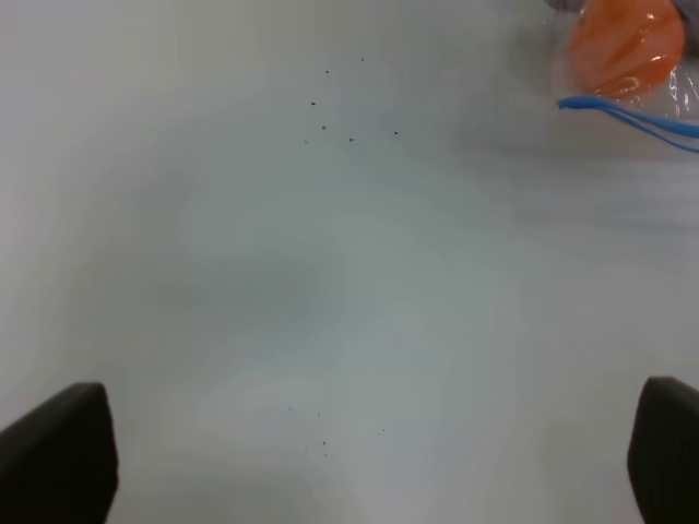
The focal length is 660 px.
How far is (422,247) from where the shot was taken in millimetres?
428

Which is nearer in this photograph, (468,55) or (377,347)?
(377,347)

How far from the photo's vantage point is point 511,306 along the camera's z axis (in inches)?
15.85

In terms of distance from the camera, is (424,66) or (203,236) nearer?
(203,236)

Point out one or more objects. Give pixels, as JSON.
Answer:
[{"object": "bag", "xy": [625, 46]}]

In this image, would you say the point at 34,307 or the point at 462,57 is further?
the point at 462,57

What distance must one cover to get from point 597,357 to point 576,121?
0.608 ft

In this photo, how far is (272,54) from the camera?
533 mm

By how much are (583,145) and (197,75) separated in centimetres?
29.5

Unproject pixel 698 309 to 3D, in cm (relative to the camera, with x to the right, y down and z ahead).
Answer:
(20.7, 3.0, 39.7)

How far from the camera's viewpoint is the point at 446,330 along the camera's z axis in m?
0.396

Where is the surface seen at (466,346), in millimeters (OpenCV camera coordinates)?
(69, 52, 389)

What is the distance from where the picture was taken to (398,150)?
0.474 m

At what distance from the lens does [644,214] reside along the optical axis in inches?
17.16

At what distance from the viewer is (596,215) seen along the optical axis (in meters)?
0.437

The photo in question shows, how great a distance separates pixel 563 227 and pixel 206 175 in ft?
0.801

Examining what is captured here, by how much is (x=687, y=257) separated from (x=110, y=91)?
426 millimetres

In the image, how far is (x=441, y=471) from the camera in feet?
1.153
